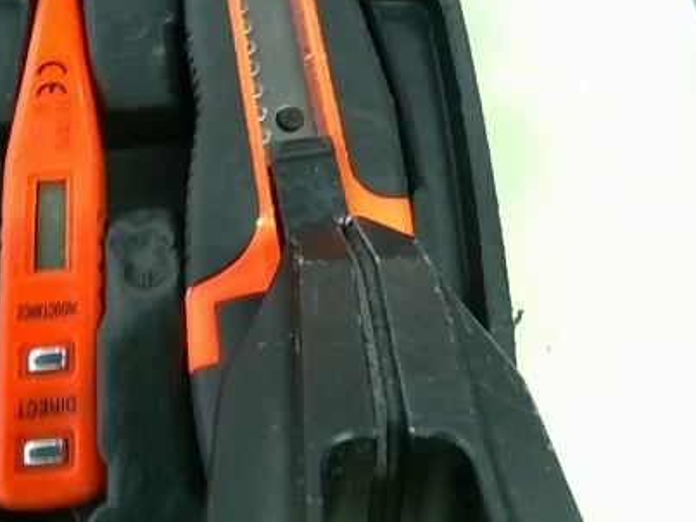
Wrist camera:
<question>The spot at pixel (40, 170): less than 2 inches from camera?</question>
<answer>no</answer>
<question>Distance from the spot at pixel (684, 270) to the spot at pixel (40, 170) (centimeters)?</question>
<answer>13.2 centimeters</answer>
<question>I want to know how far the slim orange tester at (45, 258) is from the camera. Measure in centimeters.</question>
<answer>11.2 centimeters</answer>
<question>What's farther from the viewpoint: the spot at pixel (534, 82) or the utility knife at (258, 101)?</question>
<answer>the spot at pixel (534, 82)</answer>
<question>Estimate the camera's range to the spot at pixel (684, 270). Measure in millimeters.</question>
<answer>152 millimeters</answer>
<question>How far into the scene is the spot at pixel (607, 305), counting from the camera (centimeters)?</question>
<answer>14.7 centimeters</answer>
